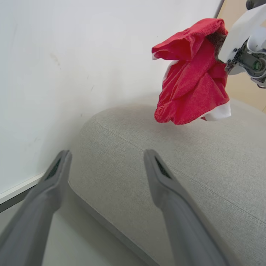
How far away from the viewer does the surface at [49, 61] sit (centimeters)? 41.6 centimeters
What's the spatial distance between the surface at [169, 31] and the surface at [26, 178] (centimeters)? 90.8 centimeters
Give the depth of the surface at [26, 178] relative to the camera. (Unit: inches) 20.3 inches
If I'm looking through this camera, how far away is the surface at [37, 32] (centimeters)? 35.6 centimeters
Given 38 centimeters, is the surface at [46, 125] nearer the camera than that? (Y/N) N
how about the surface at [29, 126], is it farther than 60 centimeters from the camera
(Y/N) N
